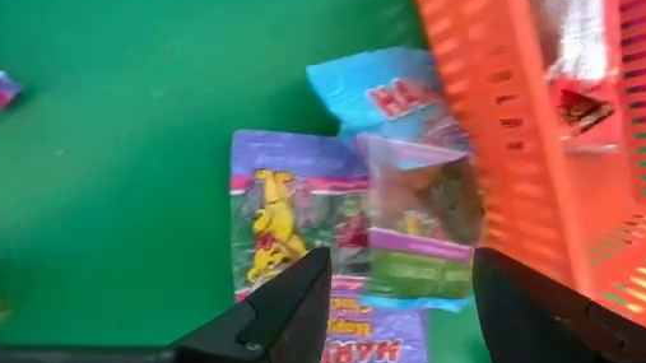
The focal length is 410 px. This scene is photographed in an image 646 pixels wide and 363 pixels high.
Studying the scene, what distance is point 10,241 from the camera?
116mm

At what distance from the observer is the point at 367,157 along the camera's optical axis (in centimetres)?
12.4

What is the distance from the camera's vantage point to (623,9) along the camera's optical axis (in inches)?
6.59

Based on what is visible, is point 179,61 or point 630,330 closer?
point 630,330

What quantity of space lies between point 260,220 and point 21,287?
6.7 cm

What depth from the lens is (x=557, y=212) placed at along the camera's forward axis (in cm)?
10.7

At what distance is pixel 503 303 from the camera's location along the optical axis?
82 millimetres

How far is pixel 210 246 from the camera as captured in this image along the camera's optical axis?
13.2cm

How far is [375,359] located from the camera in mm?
140

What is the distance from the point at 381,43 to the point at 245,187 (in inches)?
2.76

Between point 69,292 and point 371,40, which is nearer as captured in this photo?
point 69,292

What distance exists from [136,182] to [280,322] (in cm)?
7.9

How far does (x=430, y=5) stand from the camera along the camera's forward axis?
139 mm

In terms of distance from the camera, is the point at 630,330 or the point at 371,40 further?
the point at 371,40

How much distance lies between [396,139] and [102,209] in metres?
0.089

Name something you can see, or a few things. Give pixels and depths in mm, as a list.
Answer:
- purple packet [283,212]: 131 mm

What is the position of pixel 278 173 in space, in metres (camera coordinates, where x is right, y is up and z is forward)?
(-0.014, 0.002, 0.131)

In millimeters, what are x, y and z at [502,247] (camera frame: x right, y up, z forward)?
(64, -24, 142)
